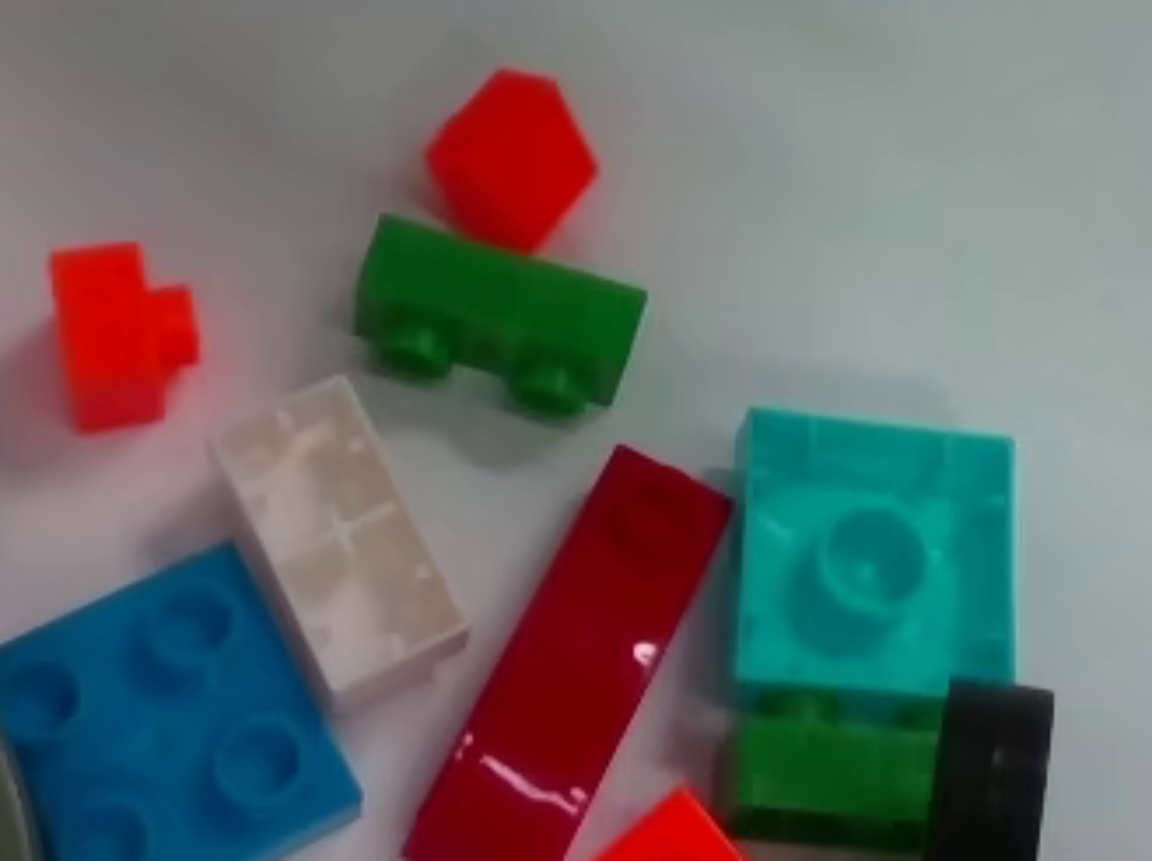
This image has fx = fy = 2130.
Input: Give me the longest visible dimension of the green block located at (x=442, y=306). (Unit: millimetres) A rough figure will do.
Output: It comes to about 31 millimeters.
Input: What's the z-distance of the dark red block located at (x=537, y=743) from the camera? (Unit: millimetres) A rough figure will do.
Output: 222 millimeters, roughly.
